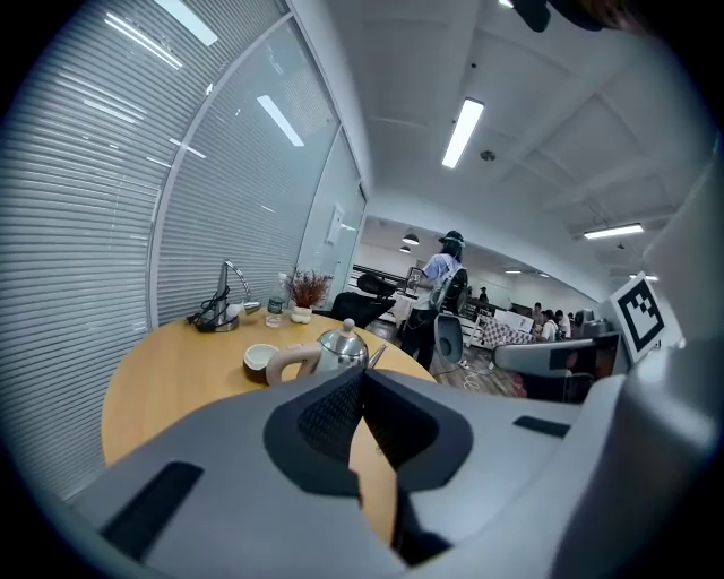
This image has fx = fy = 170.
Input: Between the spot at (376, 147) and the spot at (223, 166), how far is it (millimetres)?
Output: roughly 2970mm
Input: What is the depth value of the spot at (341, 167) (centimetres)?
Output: Somewhere near 166.2cm.
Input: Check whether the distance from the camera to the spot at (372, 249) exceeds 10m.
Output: nope
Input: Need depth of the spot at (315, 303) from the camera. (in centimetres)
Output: Approximately 79.4cm.
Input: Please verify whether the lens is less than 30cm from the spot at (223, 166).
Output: nope
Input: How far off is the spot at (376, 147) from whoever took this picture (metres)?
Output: 2.558m from the camera.
